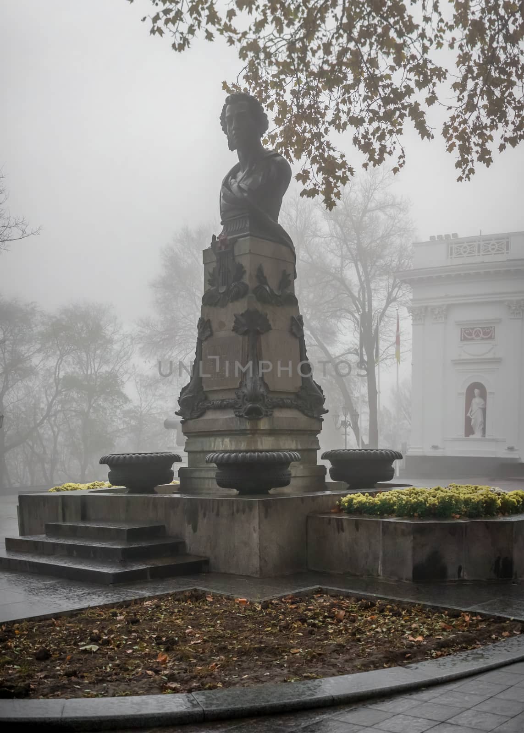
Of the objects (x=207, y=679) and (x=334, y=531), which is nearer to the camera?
(x=207, y=679)

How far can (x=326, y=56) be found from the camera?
37.1ft

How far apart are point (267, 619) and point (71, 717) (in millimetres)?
2621

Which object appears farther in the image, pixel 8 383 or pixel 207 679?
pixel 8 383

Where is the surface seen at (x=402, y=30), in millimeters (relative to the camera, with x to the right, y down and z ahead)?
(1861, -4466, 10641)

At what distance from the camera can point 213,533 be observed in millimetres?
9156

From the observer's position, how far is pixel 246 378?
10.7 meters

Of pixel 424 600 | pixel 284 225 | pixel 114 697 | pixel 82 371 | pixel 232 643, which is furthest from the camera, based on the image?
pixel 82 371

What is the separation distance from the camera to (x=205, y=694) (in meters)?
4.49

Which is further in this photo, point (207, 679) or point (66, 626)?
point (66, 626)

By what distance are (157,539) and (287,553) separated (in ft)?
5.42

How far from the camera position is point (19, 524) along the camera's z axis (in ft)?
39.4

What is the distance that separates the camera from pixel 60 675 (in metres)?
4.95

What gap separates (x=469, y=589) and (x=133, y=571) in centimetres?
340

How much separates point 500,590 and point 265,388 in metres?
4.22

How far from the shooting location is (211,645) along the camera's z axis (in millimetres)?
5691

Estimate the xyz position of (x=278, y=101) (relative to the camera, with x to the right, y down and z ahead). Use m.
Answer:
(0.26, -4.22, 12.73)

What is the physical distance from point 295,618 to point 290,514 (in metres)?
2.52

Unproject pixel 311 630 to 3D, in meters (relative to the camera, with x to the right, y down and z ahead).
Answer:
(0.38, 2.01, 6.12)

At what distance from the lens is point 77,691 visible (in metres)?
4.64

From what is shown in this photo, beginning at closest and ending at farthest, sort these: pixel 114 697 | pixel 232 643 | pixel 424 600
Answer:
pixel 114 697, pixel 232 643, pixel 424 600

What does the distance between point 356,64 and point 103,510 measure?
693 centimetres

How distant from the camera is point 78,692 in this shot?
462 centimetres
